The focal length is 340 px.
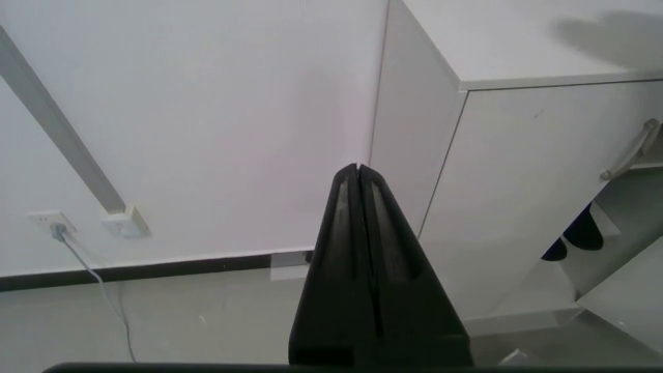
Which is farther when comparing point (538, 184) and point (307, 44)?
point (307, 44)

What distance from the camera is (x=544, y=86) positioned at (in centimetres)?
27.1

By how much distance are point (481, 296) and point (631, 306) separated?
1.003ft

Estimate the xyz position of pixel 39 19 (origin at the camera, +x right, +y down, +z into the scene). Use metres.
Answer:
(-0.348, -0.210, 0.406)

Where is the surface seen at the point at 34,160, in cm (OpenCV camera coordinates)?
(-47.5, -5.2, 54.3)

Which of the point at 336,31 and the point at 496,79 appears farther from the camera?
the point at 336,31

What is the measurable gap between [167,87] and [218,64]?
0.083 metres

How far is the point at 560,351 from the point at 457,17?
0.813 m

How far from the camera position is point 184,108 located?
51.3 centimetres

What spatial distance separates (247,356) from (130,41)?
63.0 cm

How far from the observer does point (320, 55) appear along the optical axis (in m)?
0.483

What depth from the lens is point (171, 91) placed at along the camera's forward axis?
1.610 ft

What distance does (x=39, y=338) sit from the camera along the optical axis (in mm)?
736

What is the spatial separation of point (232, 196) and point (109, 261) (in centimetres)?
35.6

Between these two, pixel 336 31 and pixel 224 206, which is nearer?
pixel 336 31

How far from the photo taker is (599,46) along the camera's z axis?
0.290 m

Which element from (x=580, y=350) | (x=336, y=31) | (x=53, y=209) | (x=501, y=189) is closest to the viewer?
(x=501, y=189)

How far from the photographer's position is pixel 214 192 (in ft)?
2.125

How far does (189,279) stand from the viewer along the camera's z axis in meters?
0.824

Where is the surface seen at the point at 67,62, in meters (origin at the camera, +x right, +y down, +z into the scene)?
(-0.345, -0.172, 0.445)

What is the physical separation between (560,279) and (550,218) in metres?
0.406

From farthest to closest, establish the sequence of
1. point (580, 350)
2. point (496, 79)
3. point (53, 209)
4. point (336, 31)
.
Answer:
point (580, 350) → point (53, 209) → point (336, 31) → point (496, 79)

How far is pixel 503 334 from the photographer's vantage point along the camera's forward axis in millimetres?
792
